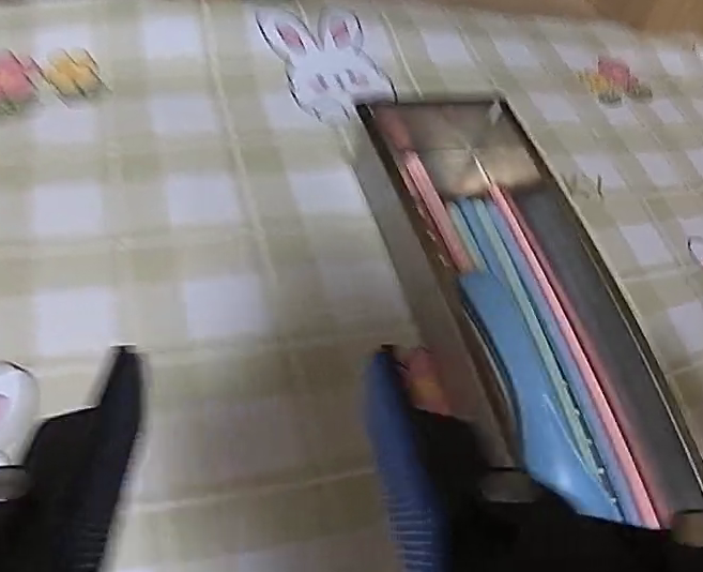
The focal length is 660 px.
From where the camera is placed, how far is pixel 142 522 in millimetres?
228

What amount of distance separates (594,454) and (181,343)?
198 mm

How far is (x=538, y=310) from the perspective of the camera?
0.332 meters

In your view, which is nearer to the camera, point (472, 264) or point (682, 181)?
point (472, 264)

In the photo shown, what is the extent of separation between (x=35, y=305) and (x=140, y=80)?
0.520ft

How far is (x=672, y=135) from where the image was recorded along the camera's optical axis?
479mm

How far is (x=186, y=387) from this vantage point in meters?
0.264

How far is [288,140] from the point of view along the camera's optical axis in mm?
358

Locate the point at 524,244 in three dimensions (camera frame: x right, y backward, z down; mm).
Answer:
(96, -354, -21)

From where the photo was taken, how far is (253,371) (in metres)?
0.276

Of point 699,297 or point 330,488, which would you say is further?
point 699,297

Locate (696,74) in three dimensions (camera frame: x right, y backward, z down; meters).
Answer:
(0.345, -0.558, -0.190)

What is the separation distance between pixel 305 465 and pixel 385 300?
0.092m

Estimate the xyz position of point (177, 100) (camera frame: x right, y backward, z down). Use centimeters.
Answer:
(-9.8, -35.4, -10.5)

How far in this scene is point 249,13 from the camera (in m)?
0.394

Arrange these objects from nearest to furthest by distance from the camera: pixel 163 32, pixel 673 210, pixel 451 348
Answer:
1. pixel 451 348
2. pixel 163 32
3. pixel 673 210

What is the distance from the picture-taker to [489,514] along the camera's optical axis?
0.082m

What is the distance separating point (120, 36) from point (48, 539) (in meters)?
0.359

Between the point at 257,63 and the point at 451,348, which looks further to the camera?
the point at 257,63

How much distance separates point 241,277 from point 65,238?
0.085 metres

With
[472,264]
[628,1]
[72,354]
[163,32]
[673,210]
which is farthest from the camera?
[628,1]

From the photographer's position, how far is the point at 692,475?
258 mm

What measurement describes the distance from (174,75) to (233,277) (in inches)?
5.64
